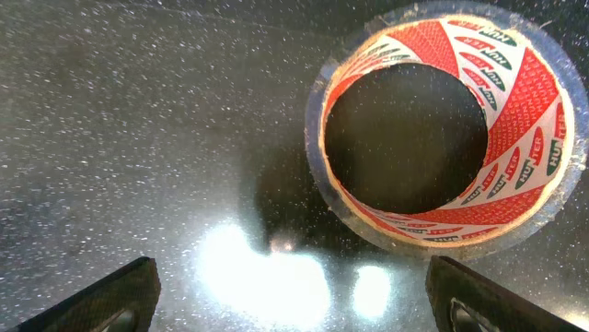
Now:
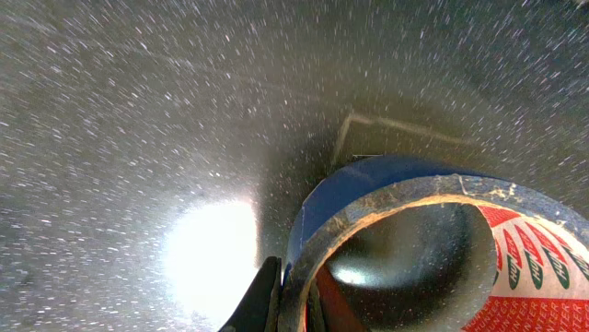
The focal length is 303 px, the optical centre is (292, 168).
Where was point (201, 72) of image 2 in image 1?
[209, 20]
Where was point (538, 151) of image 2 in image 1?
hidden
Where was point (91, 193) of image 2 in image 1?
[121, 134]
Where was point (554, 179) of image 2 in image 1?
hidden
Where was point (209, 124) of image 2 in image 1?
[218, 64]
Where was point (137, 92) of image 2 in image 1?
[156, 43]
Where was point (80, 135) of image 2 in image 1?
[109, 84]
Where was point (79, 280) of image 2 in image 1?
[114, 211]
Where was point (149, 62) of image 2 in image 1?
[165, 16]
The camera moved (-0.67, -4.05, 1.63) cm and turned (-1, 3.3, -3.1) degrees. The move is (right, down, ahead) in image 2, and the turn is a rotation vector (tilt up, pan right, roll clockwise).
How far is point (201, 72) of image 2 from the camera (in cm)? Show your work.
Same point in image 1: (209, 20)
Lens distortion: small
Corrected for the turn = (209, 20) rotated by (1, -3.3, 3.1) degrees = (198, 6)
Parallax in y = 6 - 72 = -66 px
Pixels from centre = 6 - 168 = -162 px
Depth = (focal length × move down - pixels from centre × move ahead) / parallax = (303 × (-4.05) - (-162) × 1.63) / (-66) = (-1227.15 - (-264.06)) / (-66) = -963.09 / (-66) = 14.6 cm
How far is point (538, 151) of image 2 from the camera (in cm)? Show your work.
Same point in image 1: hidden, so can't triangulate
Estimated depth ≈ 13.6 cm
